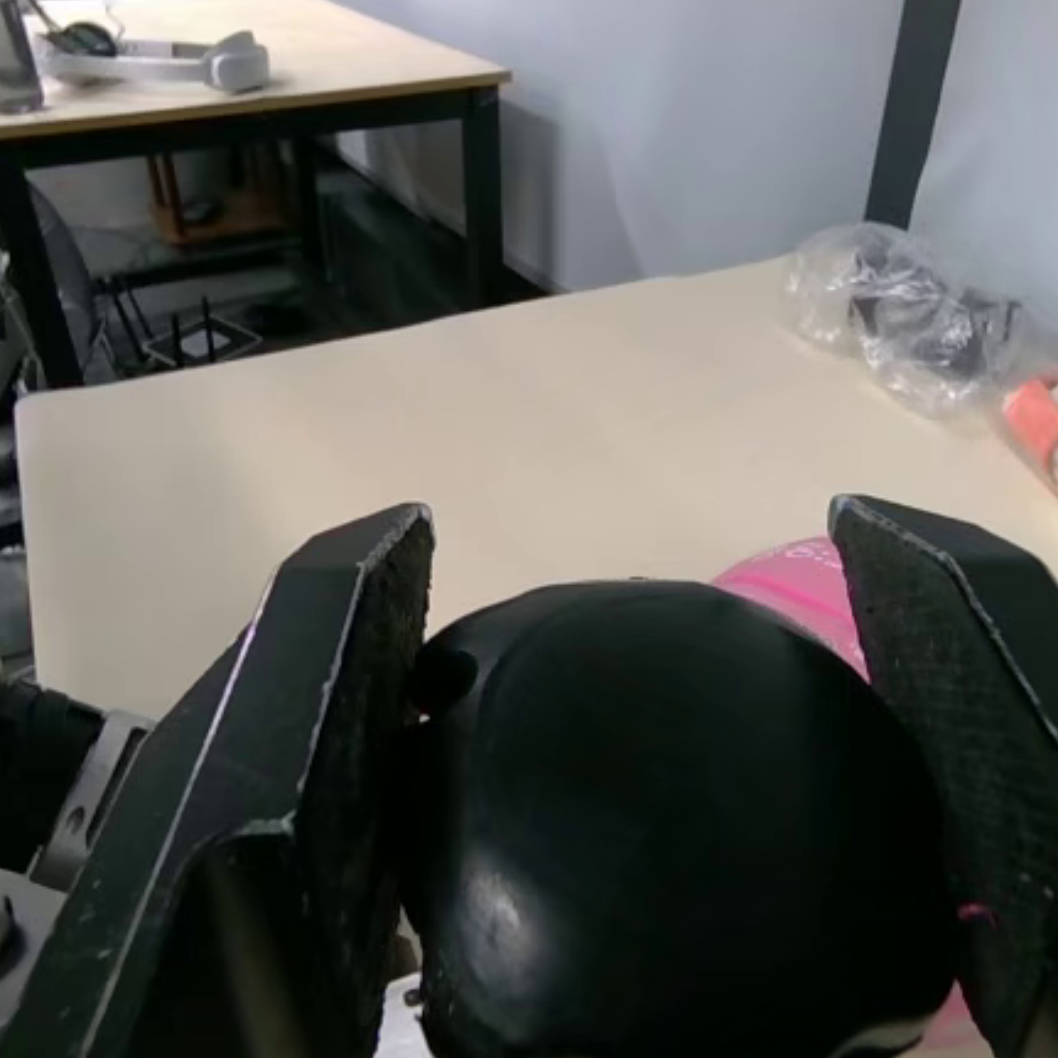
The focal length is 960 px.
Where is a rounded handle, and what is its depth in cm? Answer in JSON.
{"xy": [673, 835], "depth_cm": 6.6}
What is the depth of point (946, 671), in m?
0.074
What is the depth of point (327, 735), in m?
0.063
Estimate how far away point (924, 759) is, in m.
0.079
